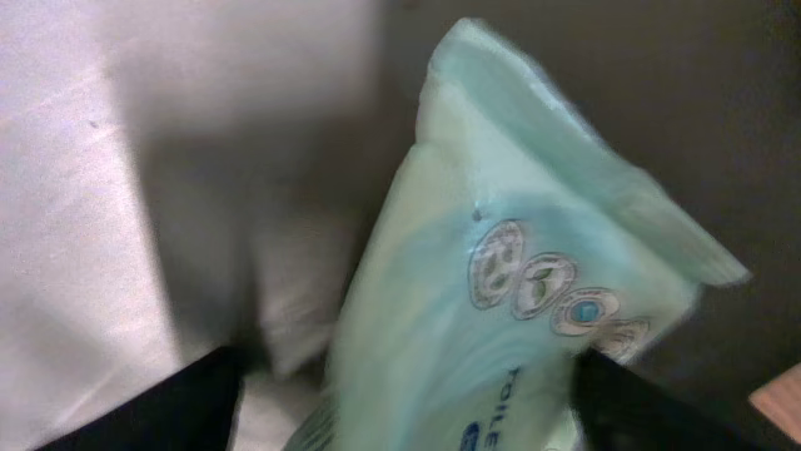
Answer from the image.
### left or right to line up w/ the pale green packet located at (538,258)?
right

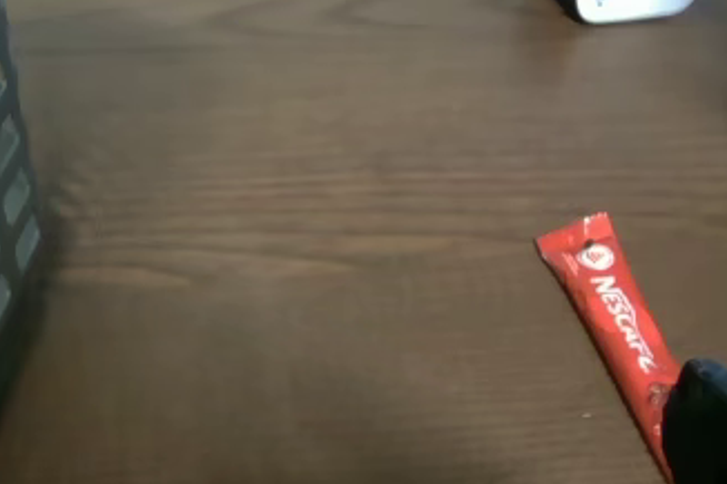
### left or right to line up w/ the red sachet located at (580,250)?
right

